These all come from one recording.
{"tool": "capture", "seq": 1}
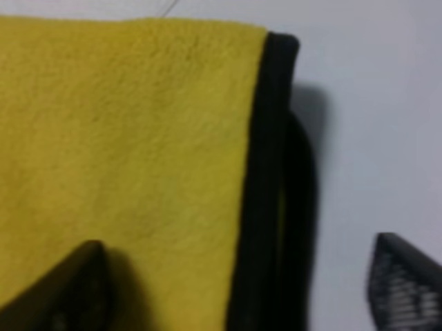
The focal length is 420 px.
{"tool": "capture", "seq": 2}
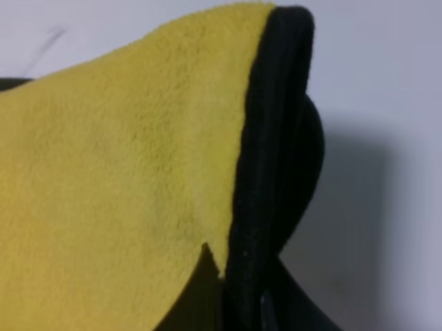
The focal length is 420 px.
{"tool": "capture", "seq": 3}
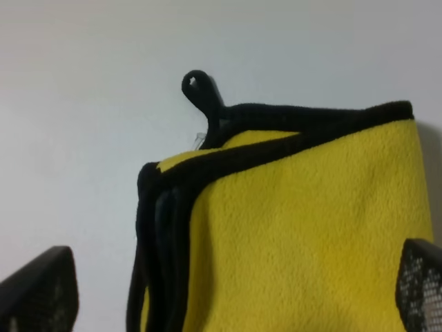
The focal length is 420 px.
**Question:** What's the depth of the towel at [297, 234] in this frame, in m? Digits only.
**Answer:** 0.205

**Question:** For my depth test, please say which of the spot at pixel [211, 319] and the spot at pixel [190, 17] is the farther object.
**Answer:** spot at pixel [190, 17]

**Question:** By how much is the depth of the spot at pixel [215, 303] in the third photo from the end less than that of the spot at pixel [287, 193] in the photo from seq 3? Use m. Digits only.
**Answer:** 0.111

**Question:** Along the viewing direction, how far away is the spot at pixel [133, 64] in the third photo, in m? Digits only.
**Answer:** 0.336

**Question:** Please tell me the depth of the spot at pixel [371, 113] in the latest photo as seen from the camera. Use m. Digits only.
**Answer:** 0.208

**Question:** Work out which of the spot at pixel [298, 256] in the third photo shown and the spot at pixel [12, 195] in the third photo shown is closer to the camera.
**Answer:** spot at pixel [298, 256] in the third photo shown

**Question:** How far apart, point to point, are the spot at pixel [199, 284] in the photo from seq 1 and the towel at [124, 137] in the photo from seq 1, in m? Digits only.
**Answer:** 0.045

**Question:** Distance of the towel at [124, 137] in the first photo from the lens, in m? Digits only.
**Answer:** 0.117

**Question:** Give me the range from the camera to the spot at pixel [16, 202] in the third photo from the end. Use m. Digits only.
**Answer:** 0.121

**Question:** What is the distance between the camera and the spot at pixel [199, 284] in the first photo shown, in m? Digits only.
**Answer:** 0.105

